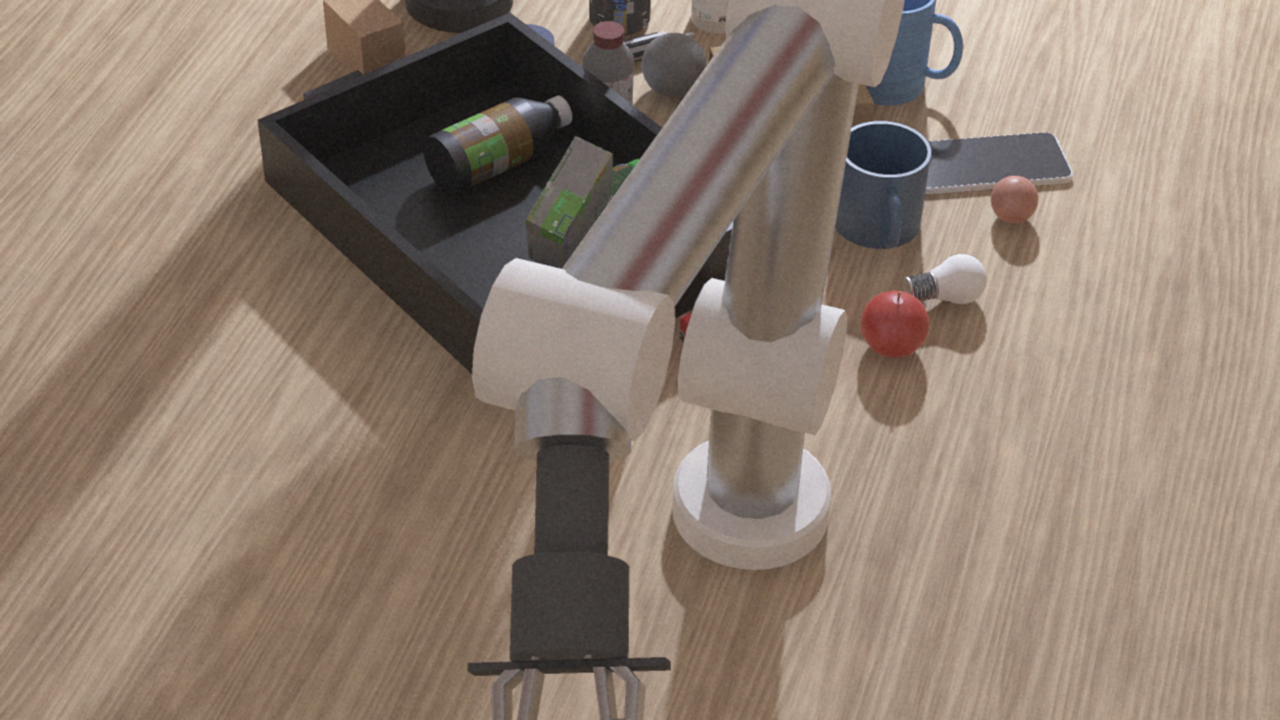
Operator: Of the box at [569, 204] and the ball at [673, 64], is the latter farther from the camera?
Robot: Yes
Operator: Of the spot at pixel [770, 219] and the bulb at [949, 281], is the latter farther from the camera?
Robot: Yes
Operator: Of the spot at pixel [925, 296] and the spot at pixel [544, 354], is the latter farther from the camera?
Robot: No
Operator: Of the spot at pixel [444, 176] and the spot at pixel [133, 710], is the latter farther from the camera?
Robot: No
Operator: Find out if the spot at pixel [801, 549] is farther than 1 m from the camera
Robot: Yes
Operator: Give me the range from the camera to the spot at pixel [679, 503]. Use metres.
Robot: 1.74 m
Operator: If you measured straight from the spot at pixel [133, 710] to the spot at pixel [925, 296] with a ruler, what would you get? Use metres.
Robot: 0.80 m
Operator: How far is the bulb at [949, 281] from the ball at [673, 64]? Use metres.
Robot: 0.40 m
